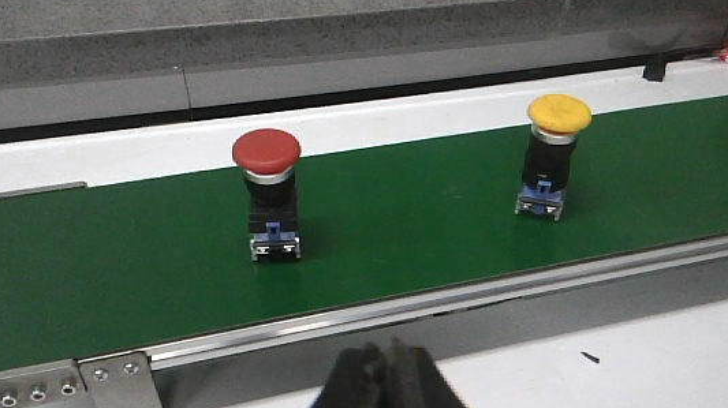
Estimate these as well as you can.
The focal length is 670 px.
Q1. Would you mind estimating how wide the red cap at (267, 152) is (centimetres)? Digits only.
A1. 3.6

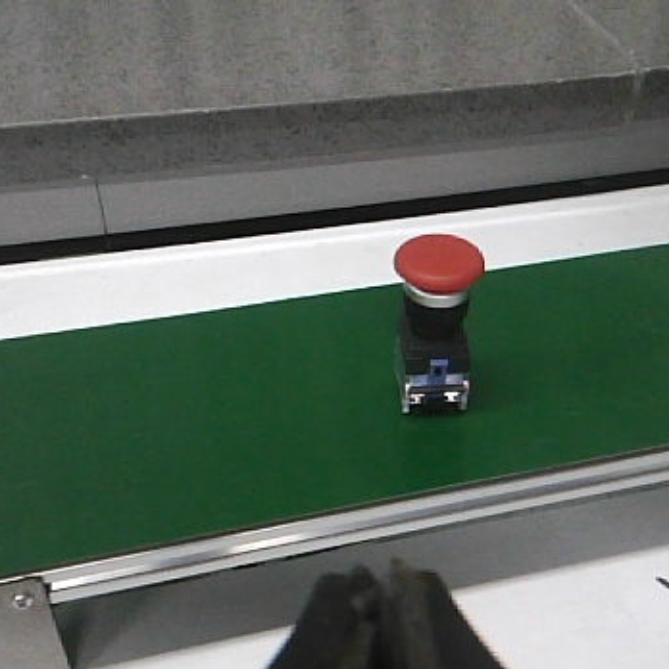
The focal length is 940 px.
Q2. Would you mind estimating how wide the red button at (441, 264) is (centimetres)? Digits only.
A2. 3.6

